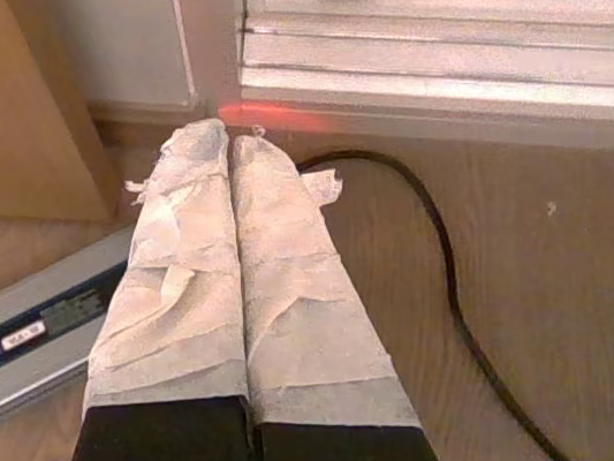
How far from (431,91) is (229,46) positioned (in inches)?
8.51

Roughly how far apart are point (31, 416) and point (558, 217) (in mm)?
556

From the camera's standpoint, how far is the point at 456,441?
2.354ft

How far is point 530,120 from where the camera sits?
807 millimetres

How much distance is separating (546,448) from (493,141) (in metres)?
0.307

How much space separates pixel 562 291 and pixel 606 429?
0.417ft

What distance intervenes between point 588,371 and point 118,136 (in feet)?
1.668

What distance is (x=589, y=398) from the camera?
744 millimetres

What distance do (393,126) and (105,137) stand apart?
1.008 ft

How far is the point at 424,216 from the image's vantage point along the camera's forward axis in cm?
79.9

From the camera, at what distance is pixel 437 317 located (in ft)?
2.494

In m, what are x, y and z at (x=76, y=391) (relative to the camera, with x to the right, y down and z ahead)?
(-0.224, 0.157, 0.709)

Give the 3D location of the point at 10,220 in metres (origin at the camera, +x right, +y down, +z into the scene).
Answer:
(-0.319, -0.009, 0.765)

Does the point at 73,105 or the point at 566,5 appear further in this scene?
the point at 566,5

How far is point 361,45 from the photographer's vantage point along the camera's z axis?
2.596 ft

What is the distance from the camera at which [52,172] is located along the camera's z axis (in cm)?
64.5

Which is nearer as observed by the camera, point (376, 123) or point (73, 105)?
point (73, 105)

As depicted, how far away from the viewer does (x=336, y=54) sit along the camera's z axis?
0.786m

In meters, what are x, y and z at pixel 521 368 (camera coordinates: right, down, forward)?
(0.190, 0.125, 0.749)

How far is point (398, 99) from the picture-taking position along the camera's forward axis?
0.781 m
